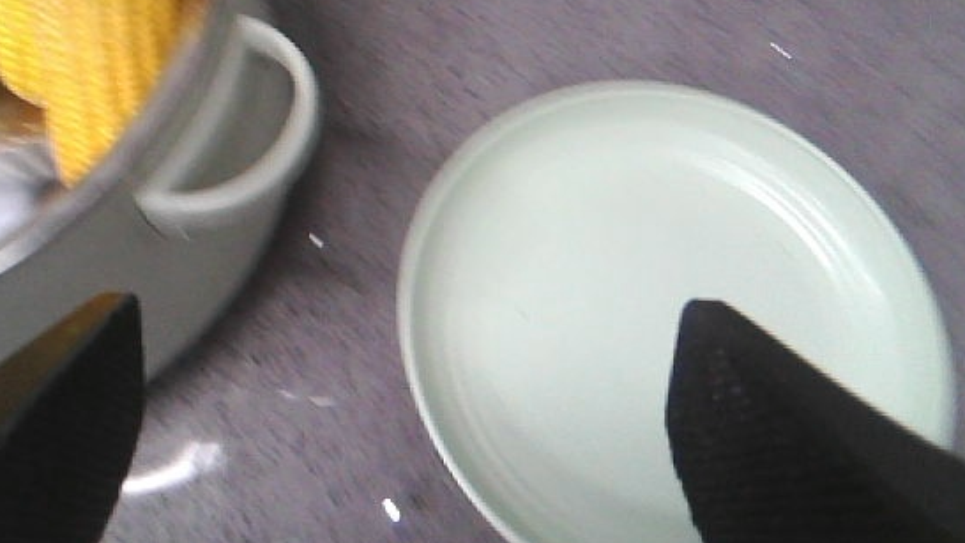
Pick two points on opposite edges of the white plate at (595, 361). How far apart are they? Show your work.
Actual size ≈ 19.1 cm
Edges: (443, 459), (862, 191)
Apparent size = √((862 − 443)² + (459 − 191)²) = 497 px
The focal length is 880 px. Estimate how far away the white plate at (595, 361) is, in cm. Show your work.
Depth = focal length × actual size ÷ apparent size = 880 × 19.1 ÷ 497 = 33.8 cm
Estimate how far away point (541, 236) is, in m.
0.361
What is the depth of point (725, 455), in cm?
9.8
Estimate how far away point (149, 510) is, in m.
0.327
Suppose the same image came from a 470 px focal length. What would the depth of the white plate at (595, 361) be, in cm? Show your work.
Depth = focal length × actual size ÷ apparent size = 470 × 19.1 ÷ 497 = 18.1 cm
